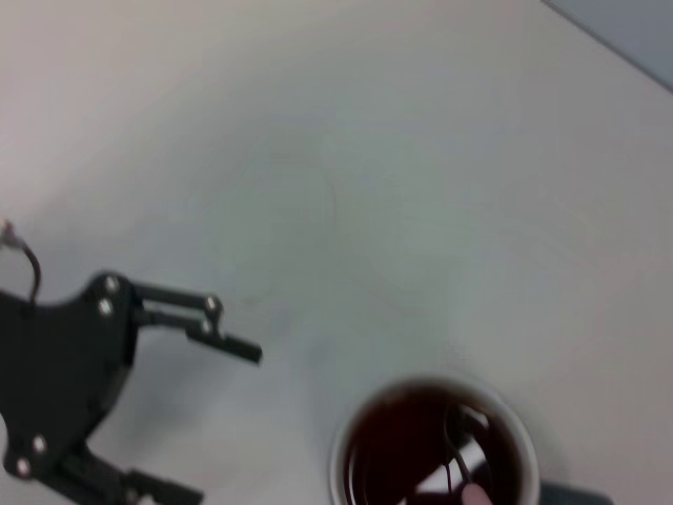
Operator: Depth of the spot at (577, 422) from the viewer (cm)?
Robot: Measured from the camera, the spot at (577, 422) is 32.6 cm away.
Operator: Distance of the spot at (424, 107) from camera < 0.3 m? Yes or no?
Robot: No
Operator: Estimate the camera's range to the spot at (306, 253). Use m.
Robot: Looking through the camera, the spot at (306, 253) is about 0.376 m away.
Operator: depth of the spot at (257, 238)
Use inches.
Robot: From the viewpoint of this photo, the spot at (257, 238) is 15.1 in away.
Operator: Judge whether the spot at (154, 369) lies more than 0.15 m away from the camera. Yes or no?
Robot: Yes
